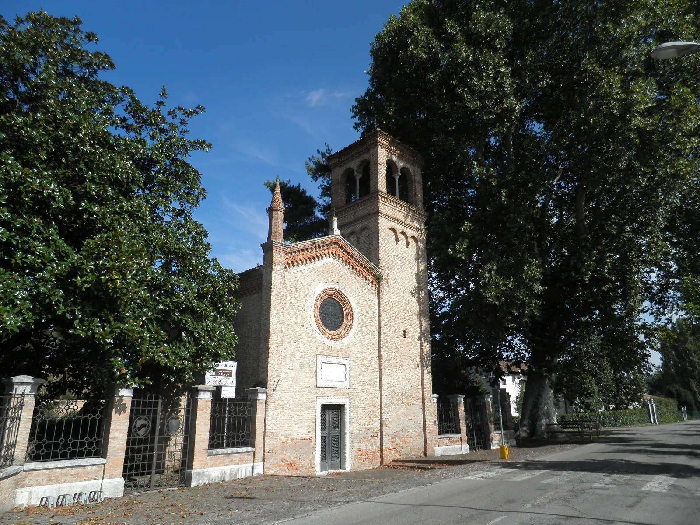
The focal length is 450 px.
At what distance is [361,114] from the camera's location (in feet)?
86.1

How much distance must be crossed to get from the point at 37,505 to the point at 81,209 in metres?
6.16

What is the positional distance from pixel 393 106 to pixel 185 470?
18768mm

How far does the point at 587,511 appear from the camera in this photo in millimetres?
7879

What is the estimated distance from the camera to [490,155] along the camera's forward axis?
77.6 feet

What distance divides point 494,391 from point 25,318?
595 inches

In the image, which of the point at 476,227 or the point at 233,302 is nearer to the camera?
the point at 233,302

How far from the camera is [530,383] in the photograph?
75.7ft

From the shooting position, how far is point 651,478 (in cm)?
1125

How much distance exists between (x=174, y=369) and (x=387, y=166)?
43.9 feet

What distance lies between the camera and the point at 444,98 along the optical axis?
20578 mm

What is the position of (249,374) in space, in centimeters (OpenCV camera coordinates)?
(-332, 370, 1491)

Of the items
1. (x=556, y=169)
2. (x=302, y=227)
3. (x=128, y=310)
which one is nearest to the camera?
(x=128, y=310)

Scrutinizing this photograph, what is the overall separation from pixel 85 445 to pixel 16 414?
1.66 m

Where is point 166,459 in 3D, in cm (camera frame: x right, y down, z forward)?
(-494, 528, 1209)

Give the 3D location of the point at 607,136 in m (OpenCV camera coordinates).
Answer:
(10.37, -5.07, 18.09)

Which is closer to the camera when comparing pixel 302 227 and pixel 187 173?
pixel 187 173

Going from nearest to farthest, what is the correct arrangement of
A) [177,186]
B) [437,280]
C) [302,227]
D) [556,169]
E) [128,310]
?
[128,310] → [177,186] → [556,169] → [437,280] → [302,227]

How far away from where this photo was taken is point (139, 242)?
1109cm

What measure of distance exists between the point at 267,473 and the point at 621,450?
14996 millimetres

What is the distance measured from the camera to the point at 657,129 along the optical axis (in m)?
17.6

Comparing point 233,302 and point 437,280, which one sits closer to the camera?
point 233,302

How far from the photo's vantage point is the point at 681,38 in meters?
18.0
